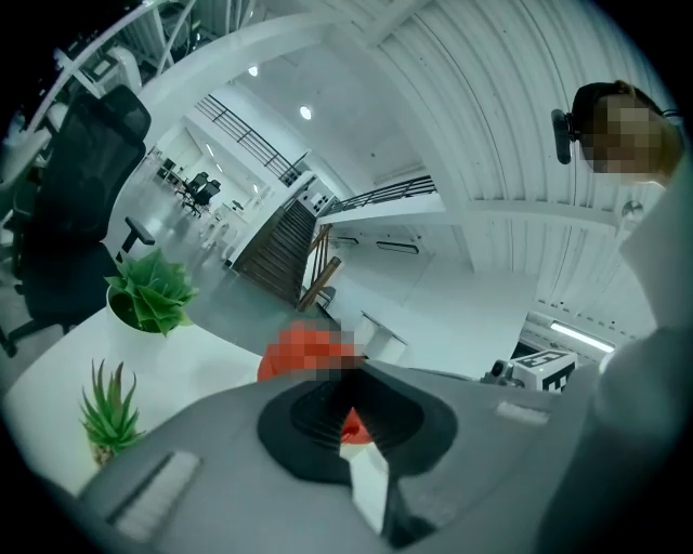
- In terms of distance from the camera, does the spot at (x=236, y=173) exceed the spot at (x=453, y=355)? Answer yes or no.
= yes
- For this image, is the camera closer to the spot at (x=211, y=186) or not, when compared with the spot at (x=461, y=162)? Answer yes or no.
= no
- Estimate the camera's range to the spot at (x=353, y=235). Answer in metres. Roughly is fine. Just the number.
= 4.4
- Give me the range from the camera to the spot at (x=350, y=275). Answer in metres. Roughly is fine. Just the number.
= 4.2
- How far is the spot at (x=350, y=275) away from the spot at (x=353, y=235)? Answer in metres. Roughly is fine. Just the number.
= 1.2
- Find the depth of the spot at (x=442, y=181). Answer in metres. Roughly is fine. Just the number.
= 1.5
